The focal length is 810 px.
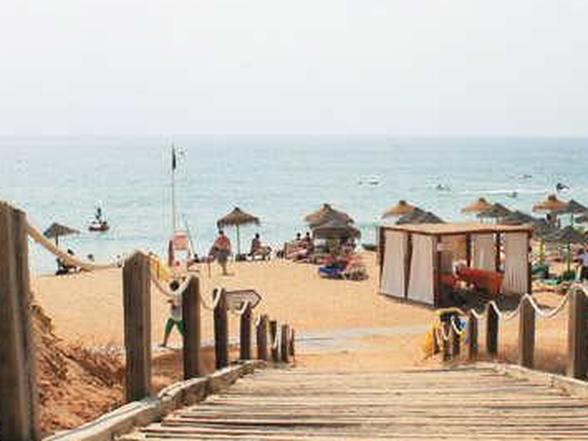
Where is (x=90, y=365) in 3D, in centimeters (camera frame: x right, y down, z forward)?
(-244, 175, 978)

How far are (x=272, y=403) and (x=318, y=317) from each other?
48.0 ft

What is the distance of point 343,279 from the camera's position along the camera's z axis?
26507mm

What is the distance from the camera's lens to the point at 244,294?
19816mm

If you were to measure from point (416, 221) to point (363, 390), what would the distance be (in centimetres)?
2318

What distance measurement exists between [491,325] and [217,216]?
61218mm

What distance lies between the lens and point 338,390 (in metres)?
6.37

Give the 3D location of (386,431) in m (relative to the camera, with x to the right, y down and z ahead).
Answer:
(0.51, 1.14, 4.34)

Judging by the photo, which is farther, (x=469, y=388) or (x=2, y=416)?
(x=469, y=388)

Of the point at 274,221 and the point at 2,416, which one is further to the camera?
the point at 274,221

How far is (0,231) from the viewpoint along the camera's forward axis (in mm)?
3139

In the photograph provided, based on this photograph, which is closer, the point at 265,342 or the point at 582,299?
the point at 582,299

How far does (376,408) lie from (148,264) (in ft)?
5.90

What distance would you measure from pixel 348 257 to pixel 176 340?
541 inches

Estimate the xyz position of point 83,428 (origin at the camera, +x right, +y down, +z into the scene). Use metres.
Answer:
(-0.94, 0.93, 3.63)

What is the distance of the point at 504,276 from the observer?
77.1 ft

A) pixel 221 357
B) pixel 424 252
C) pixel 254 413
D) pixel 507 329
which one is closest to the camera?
pixel 254 413

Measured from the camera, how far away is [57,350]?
28.9 feet

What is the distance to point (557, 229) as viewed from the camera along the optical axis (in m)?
27.6

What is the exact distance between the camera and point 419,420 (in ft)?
15.9

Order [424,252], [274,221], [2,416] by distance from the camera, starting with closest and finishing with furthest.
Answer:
[2,416] → [424,252] → [274,221]

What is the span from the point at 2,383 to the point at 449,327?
10.8 metres

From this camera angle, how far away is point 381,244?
24.1m
